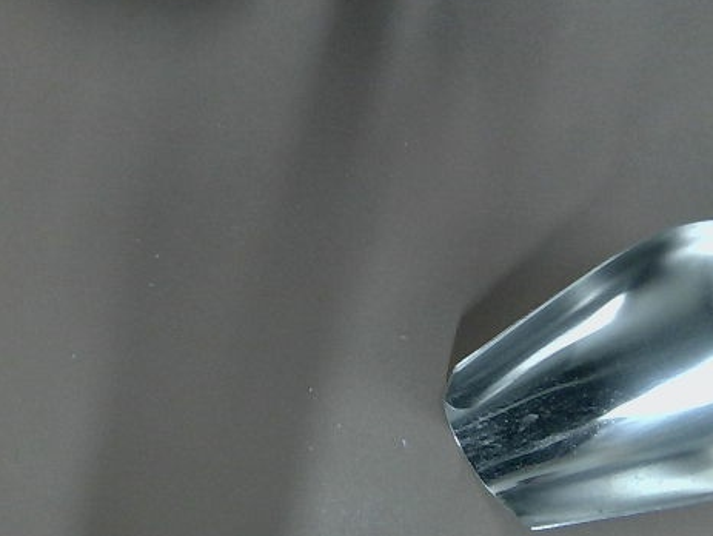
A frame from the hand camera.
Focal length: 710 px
* **distance from camera to pixel <505, 234>:** 28.0 cm
* **pixel <530, 270> camera distance:** 28.0 cm
* **pixel <133, 364> depth (from camera):** 29.3 cm
